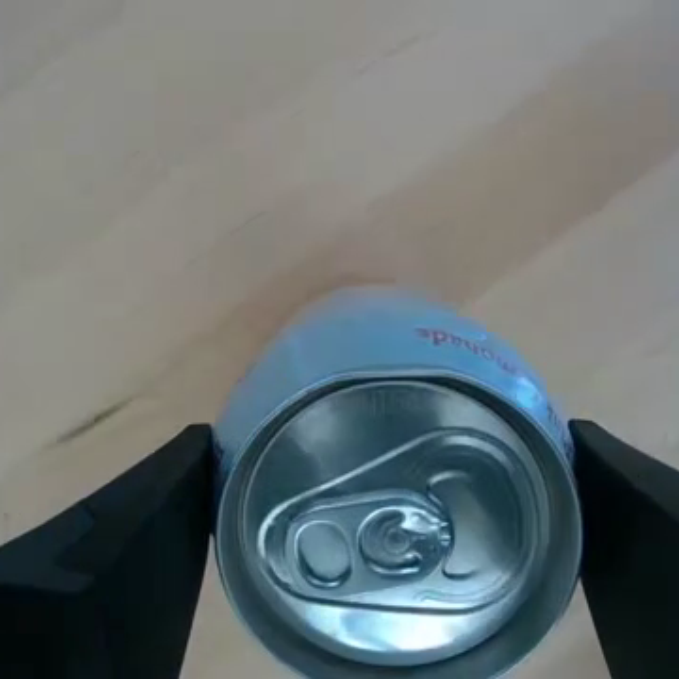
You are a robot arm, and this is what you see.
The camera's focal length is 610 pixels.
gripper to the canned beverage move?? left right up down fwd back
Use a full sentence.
Reaching the canned beverage means the fingers travel 0.1 in right, 0.1 in down and 0.7 in back.
